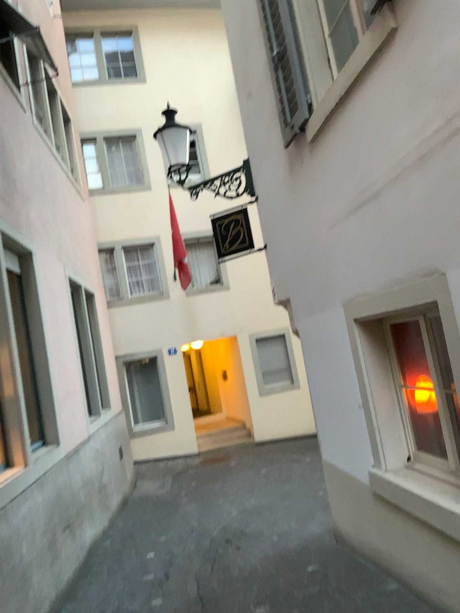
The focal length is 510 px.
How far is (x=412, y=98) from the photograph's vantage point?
238 centimetres

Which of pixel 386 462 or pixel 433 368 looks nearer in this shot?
pixel 433 368

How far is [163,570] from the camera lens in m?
4.88

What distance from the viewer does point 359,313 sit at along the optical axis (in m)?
3.27

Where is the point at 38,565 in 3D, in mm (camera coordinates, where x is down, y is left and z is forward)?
(2092, 1502, 4043)

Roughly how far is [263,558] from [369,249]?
10.3ft

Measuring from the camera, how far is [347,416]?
12.7 feet

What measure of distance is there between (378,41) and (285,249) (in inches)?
94.6

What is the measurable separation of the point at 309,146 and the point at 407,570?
294 cm

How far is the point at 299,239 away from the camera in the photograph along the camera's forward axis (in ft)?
14.2

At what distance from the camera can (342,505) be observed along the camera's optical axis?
4.23 meters

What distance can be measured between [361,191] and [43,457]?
3675 millimetres

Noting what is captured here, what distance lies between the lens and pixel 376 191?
2.86 metres

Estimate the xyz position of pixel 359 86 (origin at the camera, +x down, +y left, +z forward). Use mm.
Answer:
(-1212, -740, 2908)

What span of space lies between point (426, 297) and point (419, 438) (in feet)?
4.80

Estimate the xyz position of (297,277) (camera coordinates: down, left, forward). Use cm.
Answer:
(-20, -61, 458)

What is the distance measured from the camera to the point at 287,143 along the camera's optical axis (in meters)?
4.04

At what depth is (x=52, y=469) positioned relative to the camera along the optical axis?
4.70m

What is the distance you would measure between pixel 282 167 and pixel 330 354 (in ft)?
5.40
